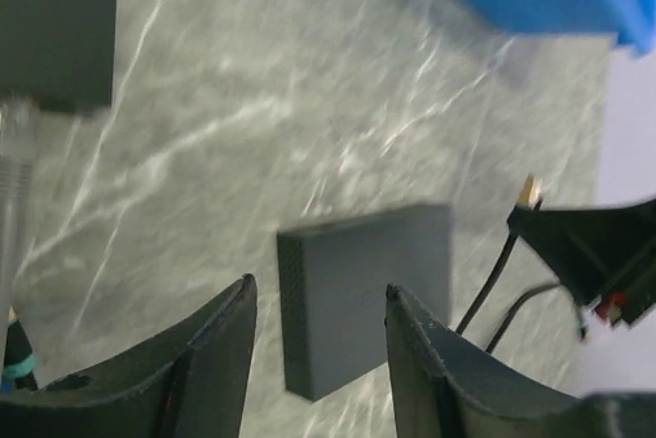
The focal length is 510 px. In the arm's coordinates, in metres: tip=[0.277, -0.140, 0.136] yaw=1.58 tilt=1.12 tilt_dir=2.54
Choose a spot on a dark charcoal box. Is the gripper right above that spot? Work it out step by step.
Dark charcoal box: pixel (338, 265)
Going straight down, the gripper lands at: (123, 261)
Error right in the picture ≈ 0.119 m
Error up in the picture ≈ -0.009 m
Picture right, in the arm's axes = (cos(yaw), sin(yaw)) = (cos(1.58), sin(1.58)) = (-0.009, 1.000)
Picture up, in the arm's axes = (-sin(yaw), cos(yaw)) = (-1.000, -0.009)
Move = error right × picture right + error up × picture up = 0.119 × (-0.009, 1.000) + (-0.009) × (-1.000, -0.009) = (0.008, 0.119) m
Target = tip + move = (0.277, -0.140) + (0.008, 0.119) = (0.285, -0.021) m
Distance to move = √(0.008² + 0.119²) = 0.119 m
Lined up (within 0.02 m)? 0.119 ≥ 0.02, so no
